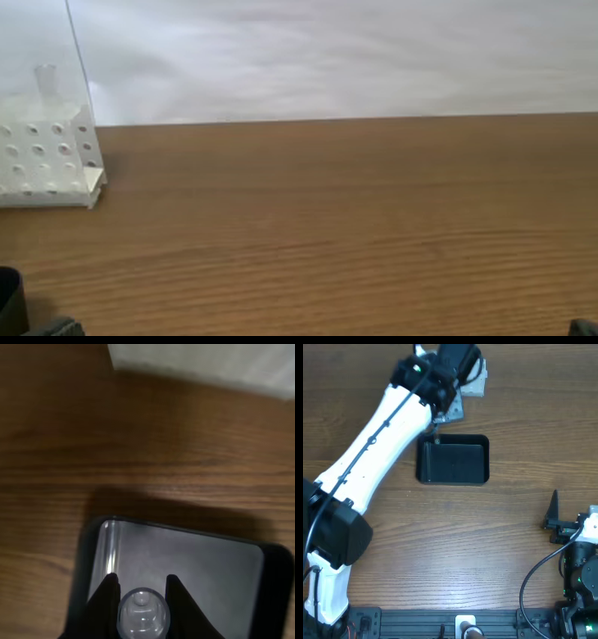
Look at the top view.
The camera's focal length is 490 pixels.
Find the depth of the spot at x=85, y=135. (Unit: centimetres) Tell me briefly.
Approximately 44.7 centimetres.
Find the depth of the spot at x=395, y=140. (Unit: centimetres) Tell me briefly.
Approximately 58.5 centimetres.
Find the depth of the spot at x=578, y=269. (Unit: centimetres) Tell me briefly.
Approximately 37.6 centimetres.
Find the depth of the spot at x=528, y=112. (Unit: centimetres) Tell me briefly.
Approximately 66.3 centimetres.
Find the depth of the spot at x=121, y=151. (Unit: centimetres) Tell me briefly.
Approximately 56.5 centimetres.
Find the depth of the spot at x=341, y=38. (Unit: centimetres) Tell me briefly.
Approximately 59.7 centimetres.
